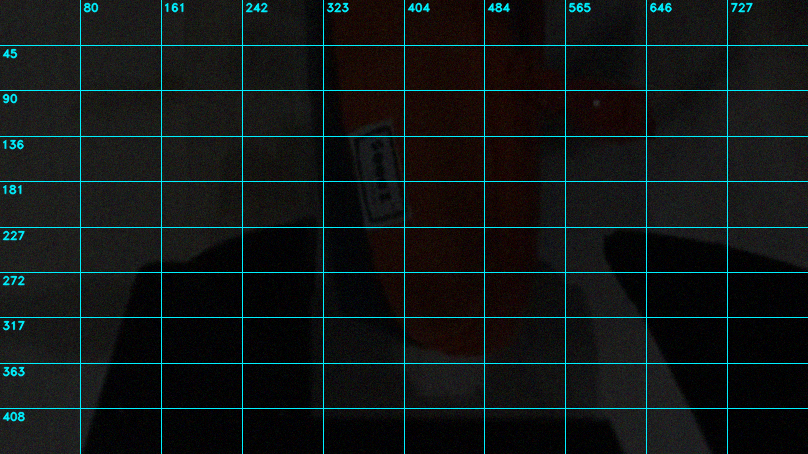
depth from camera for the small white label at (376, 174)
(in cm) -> 22.7cm
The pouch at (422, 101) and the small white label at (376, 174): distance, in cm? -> 3.2cm
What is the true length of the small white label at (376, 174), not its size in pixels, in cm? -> 3.6cm
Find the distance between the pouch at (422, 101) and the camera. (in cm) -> 20.8cm
